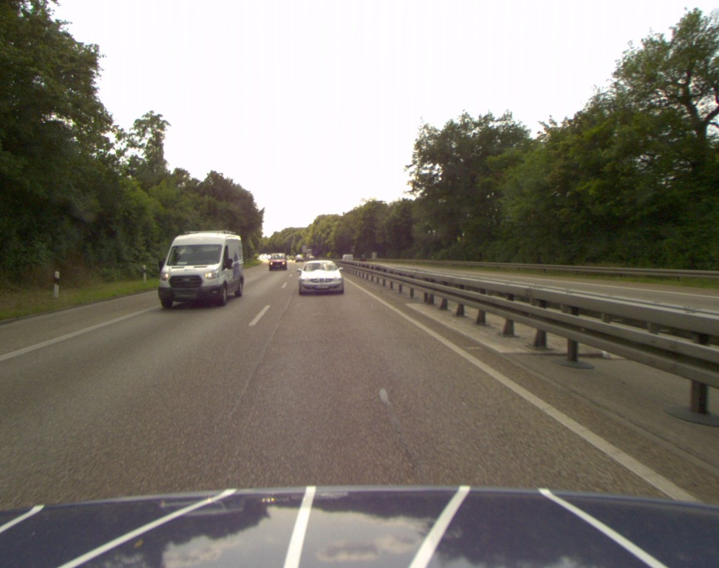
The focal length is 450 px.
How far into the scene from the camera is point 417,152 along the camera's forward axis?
59.1 m

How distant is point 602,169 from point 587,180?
3229 millimetres

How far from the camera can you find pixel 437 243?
7152cm

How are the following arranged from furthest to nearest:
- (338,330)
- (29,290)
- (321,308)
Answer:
(29,290), (321,308), (338,330)

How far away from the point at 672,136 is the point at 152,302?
2962 centimetres

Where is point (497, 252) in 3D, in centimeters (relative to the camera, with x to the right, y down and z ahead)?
(1393, -340, 4887)

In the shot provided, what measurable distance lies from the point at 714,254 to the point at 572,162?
11393mm

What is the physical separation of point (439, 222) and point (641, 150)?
118ft

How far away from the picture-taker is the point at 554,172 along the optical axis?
108 ft

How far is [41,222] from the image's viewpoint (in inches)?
741

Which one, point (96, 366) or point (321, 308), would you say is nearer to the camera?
point (96, 366)

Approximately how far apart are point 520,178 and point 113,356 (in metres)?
37.5

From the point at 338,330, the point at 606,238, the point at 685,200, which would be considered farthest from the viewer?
the point at 606,238

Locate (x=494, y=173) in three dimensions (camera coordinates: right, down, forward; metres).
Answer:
(14.83, -12.53, 52.41)

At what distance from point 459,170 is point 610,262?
28128 mm

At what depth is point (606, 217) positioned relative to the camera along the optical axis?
106 feet

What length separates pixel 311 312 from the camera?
43.9ft

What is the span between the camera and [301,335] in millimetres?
9299

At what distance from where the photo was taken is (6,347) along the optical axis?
27.8 feet

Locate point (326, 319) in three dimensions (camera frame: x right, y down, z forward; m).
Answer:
(-0.94, 0.90, 11.94)

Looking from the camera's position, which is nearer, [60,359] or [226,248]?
[60,359]

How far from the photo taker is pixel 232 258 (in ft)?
51.4

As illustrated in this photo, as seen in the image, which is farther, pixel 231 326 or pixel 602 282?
pixel 602 282
